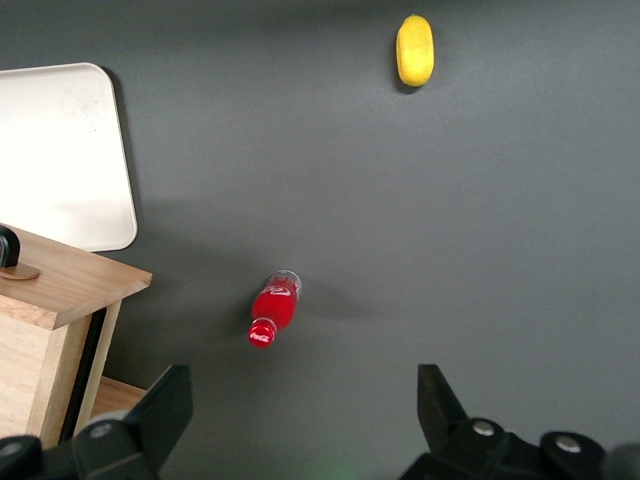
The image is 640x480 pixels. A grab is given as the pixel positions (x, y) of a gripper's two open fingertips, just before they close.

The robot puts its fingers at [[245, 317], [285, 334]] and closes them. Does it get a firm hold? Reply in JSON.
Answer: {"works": true}

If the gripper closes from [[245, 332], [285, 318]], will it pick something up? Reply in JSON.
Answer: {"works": true}

